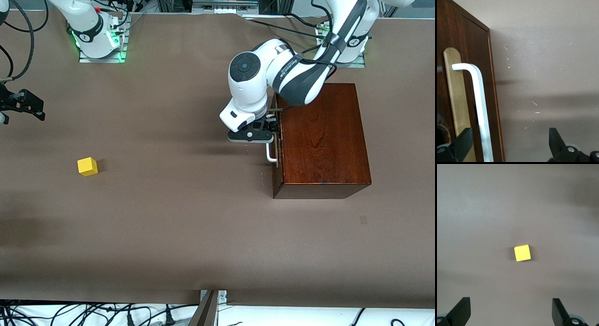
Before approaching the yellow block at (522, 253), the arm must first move 0.7 in right and 0.6 in up.
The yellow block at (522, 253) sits 18.7 in from the camera.
